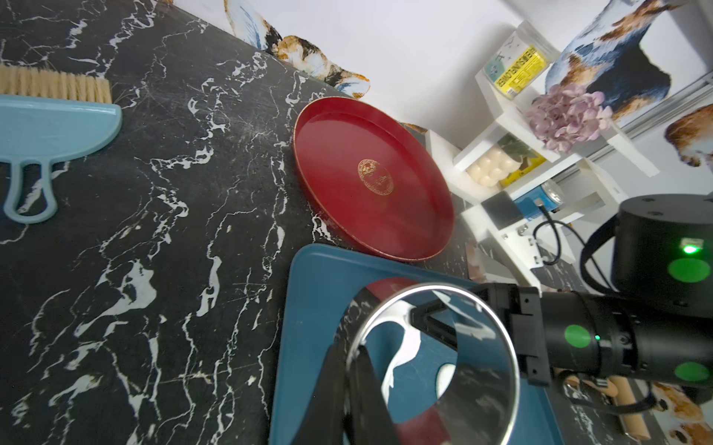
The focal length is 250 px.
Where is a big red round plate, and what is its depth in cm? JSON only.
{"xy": [377, 192], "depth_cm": 40.6}
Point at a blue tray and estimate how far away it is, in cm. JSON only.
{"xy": [330, 272], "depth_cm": 29.2}
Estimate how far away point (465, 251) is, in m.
0.447
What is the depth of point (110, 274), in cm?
20.0
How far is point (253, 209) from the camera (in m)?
0.288
